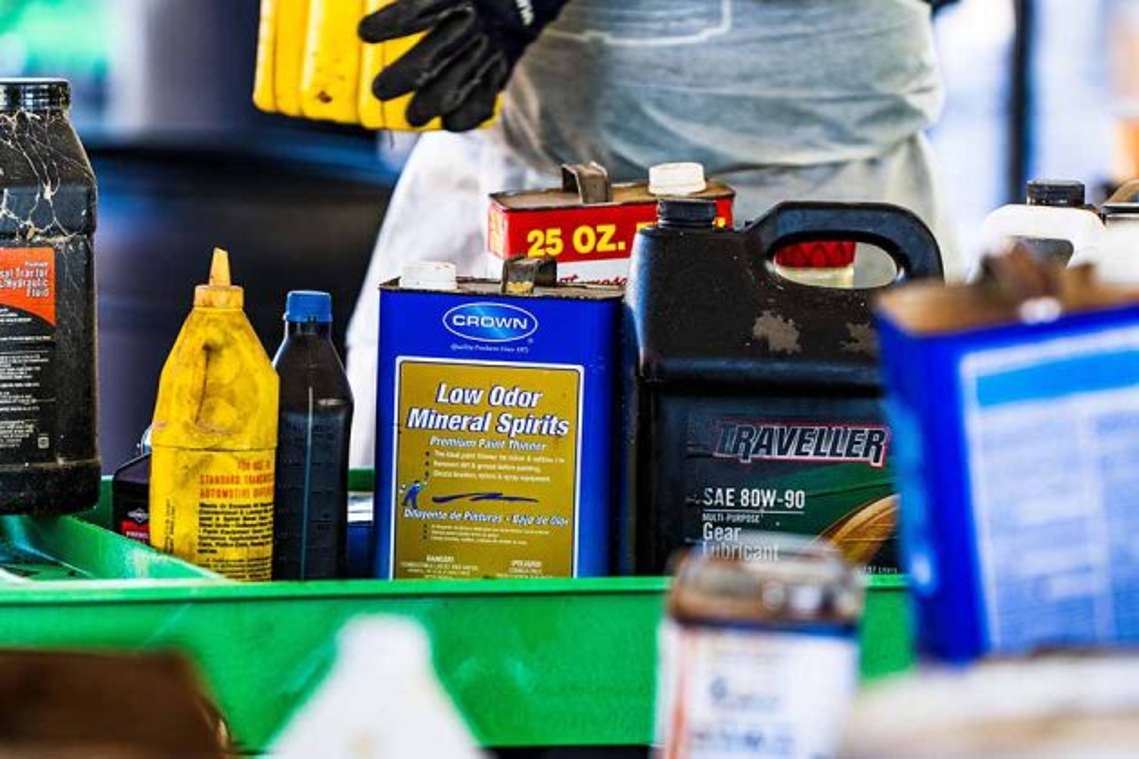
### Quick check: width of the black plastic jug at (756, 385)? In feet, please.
0.8

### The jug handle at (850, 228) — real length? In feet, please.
0.4

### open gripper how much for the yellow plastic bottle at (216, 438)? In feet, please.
0.3

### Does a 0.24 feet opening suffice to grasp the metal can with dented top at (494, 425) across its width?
Nope

